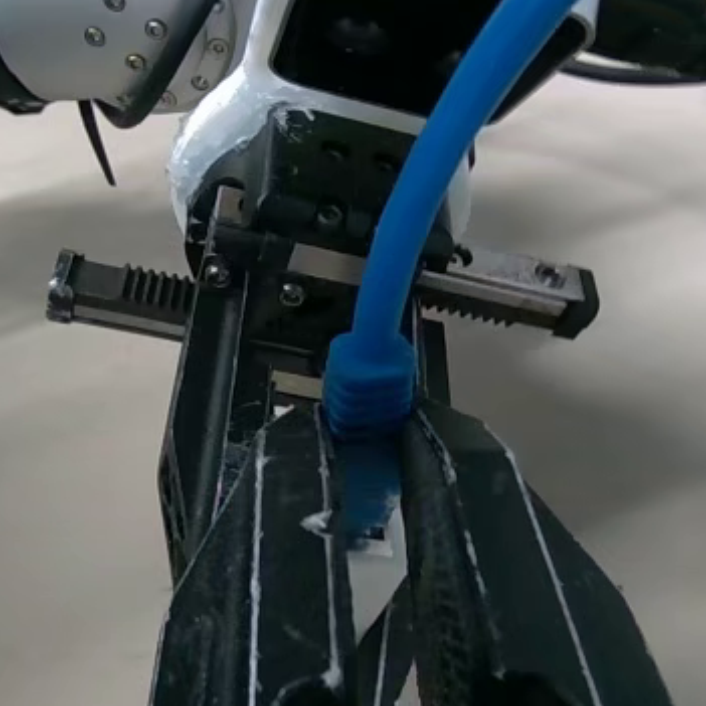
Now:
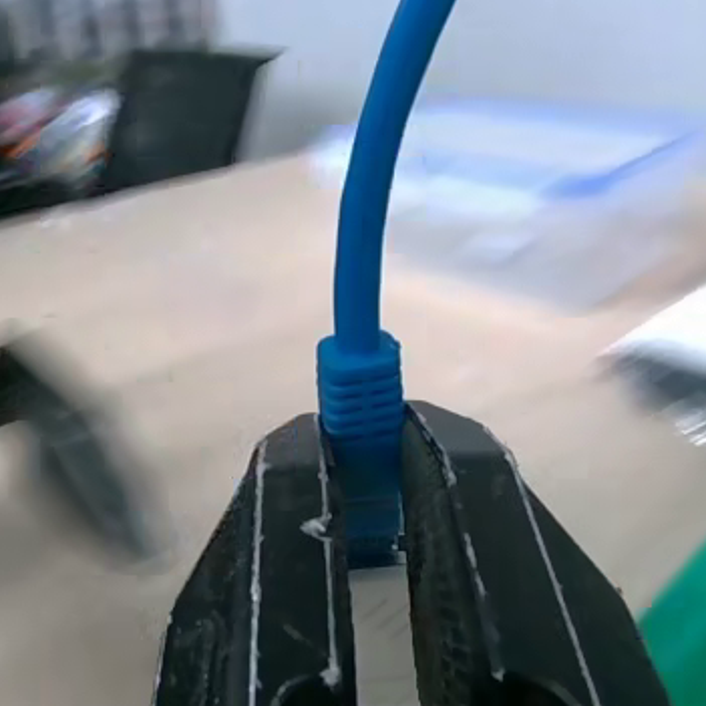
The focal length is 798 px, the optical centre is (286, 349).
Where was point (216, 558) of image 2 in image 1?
on the gripper
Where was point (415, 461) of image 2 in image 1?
on the gripper
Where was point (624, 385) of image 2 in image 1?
out of view
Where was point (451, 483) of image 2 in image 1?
on the gripper
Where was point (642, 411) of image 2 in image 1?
out of view
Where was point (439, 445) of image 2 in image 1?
on the gripper
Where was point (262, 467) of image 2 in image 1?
on the gripper
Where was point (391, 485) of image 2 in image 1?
on the gripper
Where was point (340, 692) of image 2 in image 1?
on the gripper
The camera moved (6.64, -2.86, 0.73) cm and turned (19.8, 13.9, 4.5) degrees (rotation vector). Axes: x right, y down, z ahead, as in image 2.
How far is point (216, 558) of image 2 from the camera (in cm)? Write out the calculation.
In image 1: it moves with the camera, so can't triangulate
Depth ≈ 7.2 cm
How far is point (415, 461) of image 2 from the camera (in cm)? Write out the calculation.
In image 1: it moves with the camera, so can't triangulate
Depth ≈ 8.3 cm
